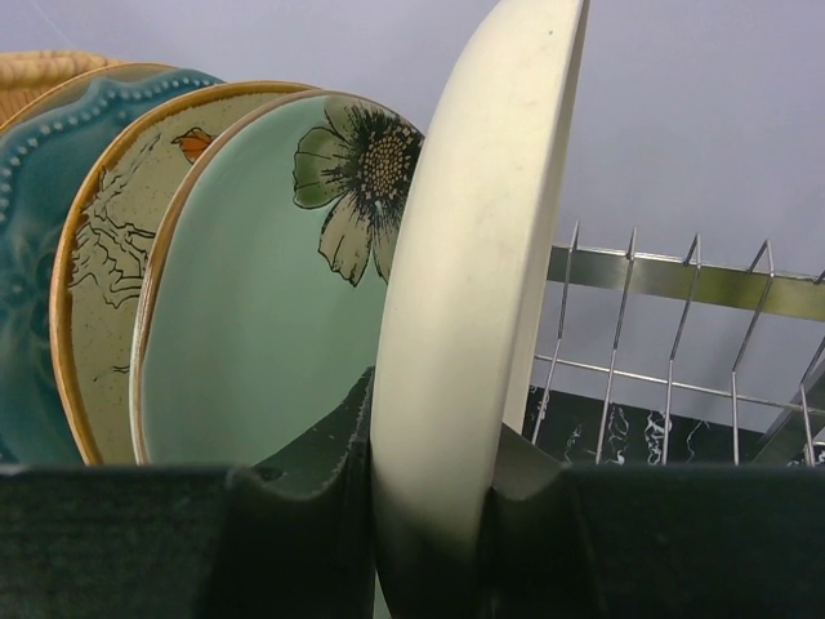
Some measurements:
> In the picture, would the dish rack at pixel 761,290 be moved right or left to get to the plate at pixel 262,302?
A. left
B. right
A. left
> For the dish rack at pixel 761,290 to reach the plate at pixel 262,302, which depth direction relative to the camera is needed: farther or closer?
A. closer
B. farther
A. closer
